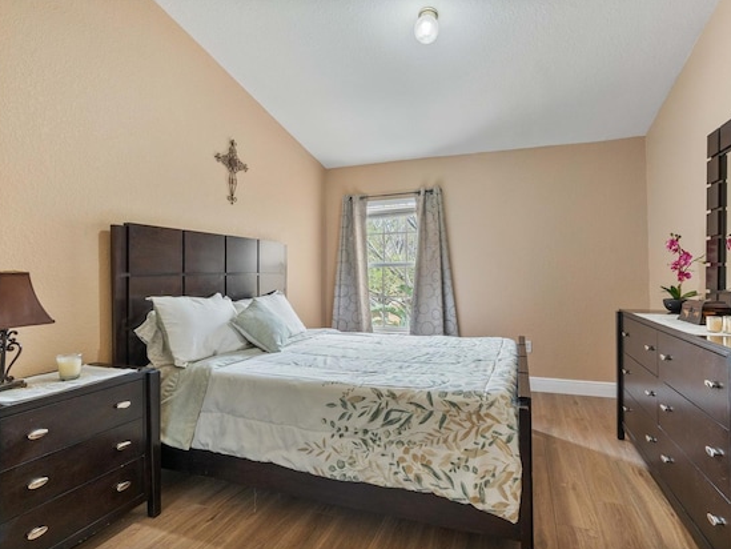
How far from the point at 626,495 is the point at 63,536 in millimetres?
2621

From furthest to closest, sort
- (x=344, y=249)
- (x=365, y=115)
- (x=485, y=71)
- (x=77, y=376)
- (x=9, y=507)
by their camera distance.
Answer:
(x=344, y=249)
(x=365, y=115)
(x=485, y=71)
(x=77, y=376)
(x=9, y=507)

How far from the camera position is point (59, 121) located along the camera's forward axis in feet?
6.48

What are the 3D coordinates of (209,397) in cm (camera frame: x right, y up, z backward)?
(-80, -64, -196)

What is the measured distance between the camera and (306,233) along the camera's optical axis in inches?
165

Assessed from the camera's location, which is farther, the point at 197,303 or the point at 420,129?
the point at 420,129

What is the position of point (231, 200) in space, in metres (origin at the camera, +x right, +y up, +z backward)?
(-1.09, 0.60, -3.08)

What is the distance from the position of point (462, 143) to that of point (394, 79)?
1151 millimetres

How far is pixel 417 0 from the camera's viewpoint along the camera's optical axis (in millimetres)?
2184

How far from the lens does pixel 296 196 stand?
3.96m

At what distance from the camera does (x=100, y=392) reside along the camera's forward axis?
65.3 inches

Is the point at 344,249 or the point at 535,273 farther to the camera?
the point at 344,249

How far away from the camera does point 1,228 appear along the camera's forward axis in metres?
1.75

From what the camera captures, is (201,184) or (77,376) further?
(201,184)

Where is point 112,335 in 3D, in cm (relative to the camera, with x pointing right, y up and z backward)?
(-144, -35, -219)

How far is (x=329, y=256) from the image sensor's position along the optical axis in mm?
4543

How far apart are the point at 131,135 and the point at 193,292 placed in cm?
105

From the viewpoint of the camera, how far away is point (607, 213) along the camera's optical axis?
136 inches

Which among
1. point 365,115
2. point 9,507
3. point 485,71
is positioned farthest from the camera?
point 365,115

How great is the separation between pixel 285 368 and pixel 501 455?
1.18m

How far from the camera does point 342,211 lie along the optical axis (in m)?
4.38

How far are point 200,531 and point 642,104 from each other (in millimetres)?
4183

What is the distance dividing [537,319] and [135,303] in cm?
343
